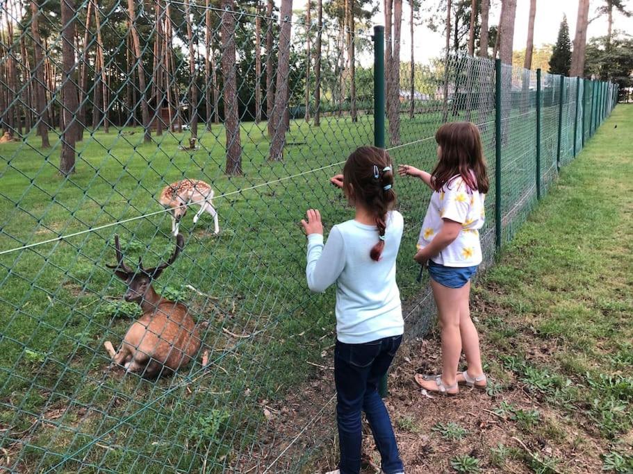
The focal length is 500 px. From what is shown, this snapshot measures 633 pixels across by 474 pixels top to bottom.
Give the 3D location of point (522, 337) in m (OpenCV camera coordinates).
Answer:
(1.66, 0.81, 4.05)

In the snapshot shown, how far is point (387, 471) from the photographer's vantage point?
2.49 meters

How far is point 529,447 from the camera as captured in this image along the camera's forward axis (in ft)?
9.37

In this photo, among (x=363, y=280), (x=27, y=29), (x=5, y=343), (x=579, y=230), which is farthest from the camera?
(x=579, y=230)

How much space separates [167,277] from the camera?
5195 millimetres

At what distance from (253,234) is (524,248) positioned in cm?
340

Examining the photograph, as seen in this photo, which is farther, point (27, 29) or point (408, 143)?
point (408, 143)

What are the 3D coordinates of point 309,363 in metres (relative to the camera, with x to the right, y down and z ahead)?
(-0.05, 0.88, 3.51)

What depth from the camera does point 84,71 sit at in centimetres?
199

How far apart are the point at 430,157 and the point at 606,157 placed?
10.7 meters

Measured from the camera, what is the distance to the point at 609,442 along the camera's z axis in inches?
112

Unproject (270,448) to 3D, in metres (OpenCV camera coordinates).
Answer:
(-0.25, 1.16, 2.77)

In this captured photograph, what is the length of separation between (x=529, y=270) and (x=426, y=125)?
2.20 m

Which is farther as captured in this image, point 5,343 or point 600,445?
point 5,343

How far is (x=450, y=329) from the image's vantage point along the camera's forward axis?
10.7 ft

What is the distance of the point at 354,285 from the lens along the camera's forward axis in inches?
88.4

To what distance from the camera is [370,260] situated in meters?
2.22

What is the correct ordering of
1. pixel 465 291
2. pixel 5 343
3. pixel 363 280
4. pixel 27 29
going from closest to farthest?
pixel 27 29, pixel 363 280, pixel 465 291, pixel 5 343

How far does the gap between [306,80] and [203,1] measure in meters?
25.2

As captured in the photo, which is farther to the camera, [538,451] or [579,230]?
[579,230]

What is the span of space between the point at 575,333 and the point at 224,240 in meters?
4.28

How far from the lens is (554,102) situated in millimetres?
9367

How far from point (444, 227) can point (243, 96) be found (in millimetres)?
1386
